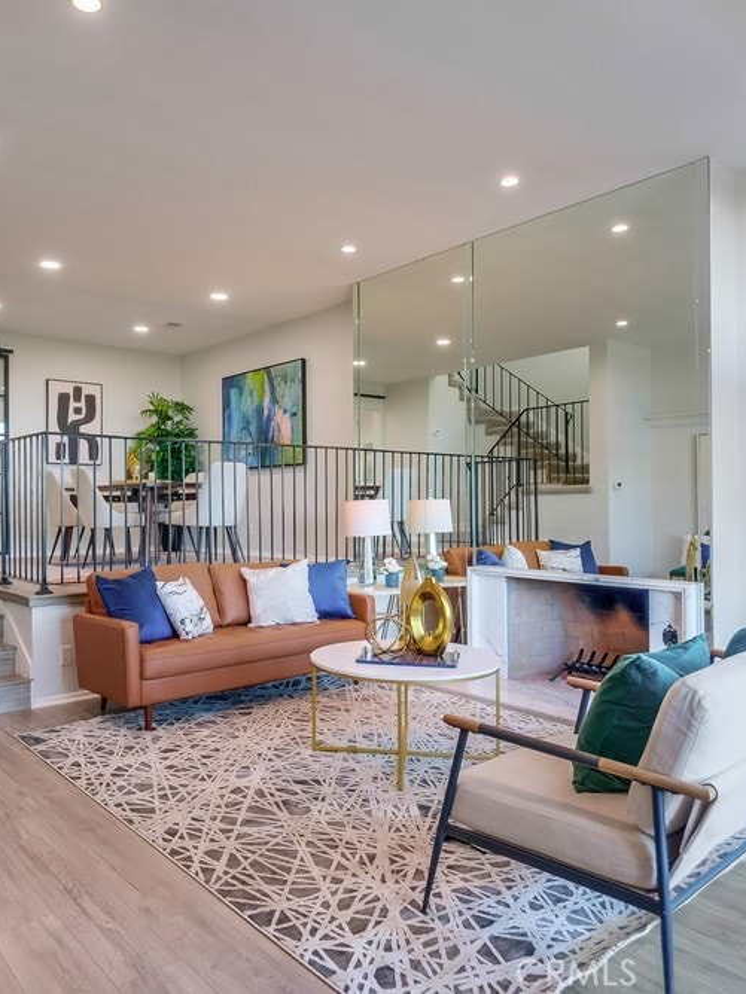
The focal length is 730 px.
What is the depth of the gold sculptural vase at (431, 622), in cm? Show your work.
Edge pixels: (429, 577), (428, 656)
Real size ≈ 37.5 cm
Size in pixels = sqrt((429 - 428)^2 + (656 - 577)^2) = 79 px
Distance = focal length * real size / size in pixels = 730 * 37.5 / 79 = 346.5 cm
